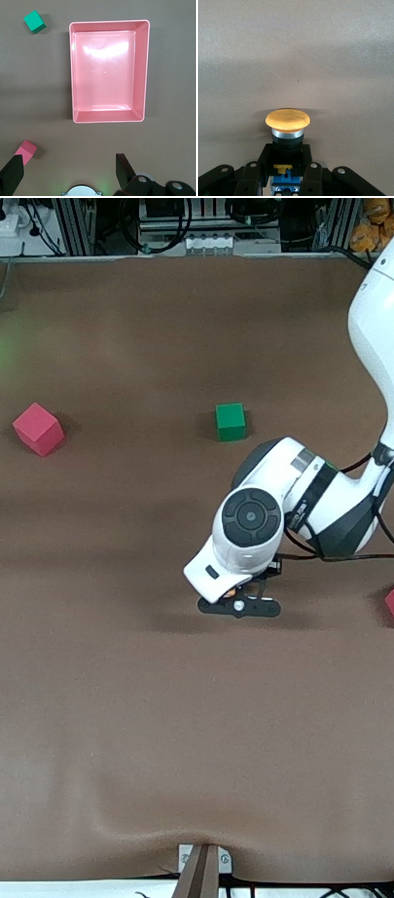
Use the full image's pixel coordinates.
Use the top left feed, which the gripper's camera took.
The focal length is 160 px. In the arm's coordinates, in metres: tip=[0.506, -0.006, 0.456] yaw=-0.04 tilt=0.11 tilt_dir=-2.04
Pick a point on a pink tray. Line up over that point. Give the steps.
Pink tray: at (144, 73)
Spot straight below the gripper: (81, 88)
Gap right in the image ≈ 0.207 m
Gap up in the image ≈ 0.062 m
Image right, in the arm's axes = (cos(yaw), sin(yaw)) = (cos(-0.04), sin(-0.04)) = (0.999, -0.040)
Image up, in the arm's axes = (-sin(yaw), cos(yaw)) = (0.040, 0.999)
Move = gap right * image right + gap up * image up = 0.207 * (0.999, -0.040) + 0.062 * (0.040, 0.999) = (0.209, 0.054) m
Target = tip + move = (0.506, -0.006) + (0.209, 0.054) = (0.715, 0.048) m
Distance to move = sqrt(0.209^2 + 0.054^2) = 0.216 m
Lined up to begin with (within 0.02 m)? 0.216 >= 0.02, so no
